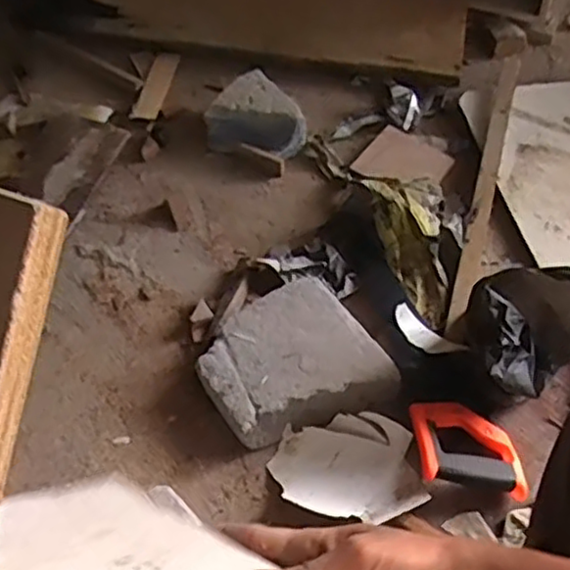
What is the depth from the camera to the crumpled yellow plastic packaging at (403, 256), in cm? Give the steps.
Edge pixels: (382, 178), (437, 328)
Actual span parallel to the image plane ≈ 22.6 cm
Span in pixels = √((437 - 382)² + (328 - 178)²) = 160 px
Focal length ≈ 690 px
Distance = focal length · actual span / span in pixels = 690 · 22.6 / 160 = 97.5 cm
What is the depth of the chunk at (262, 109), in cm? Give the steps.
Edge pixels: (204, 119), (305, 119)
Actual span parallel to the image plane ≈ 15.6 cm
Span in pixels = 305 - 204 = 101 px
Distance = focal length · actual span / span in pixels = 690 · 15.6 / 101 = 106.6 cm
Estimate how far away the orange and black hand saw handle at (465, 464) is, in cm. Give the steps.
Edge pixels: (410, 406), (527, 499)
Actual span parallel to the image plane ≈ 17.4 cm
Span in pixels = √((527 - 410)² + (499 - 406)²) = 149 px
Distance = focal length · actual span / span in pixels = 690 · 17.4 / 149 = 80.6 cm
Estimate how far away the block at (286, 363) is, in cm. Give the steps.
Edge pixels: (215, 408), (365, 330)
Actual span parallel to the image plane ≈ 21.1 cm
Span in pixels = √((365 - 215)² + (408 - 330)²) = 169 px
Distance = focal length · actual span / span in pixels = 690 · 21.1 / 169 = 86.1 cm
